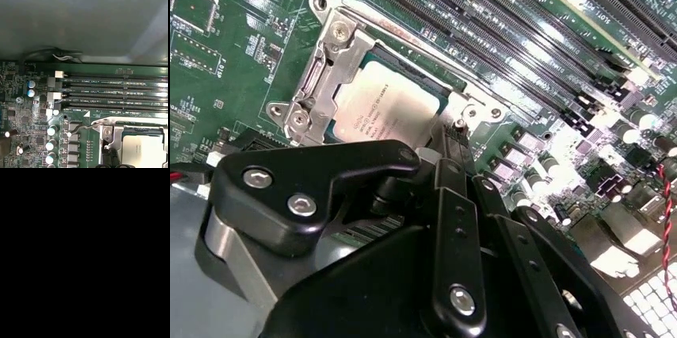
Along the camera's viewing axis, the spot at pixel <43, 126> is 17.5 cm out.
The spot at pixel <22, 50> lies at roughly 14.0 cm from the camera.
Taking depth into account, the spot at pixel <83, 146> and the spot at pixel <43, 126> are 4.6 cm apart.
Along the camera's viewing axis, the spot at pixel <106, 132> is 16.2 cm out.
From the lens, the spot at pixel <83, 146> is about 16.9 cm away.
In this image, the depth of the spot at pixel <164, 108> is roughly 15.9 cm.
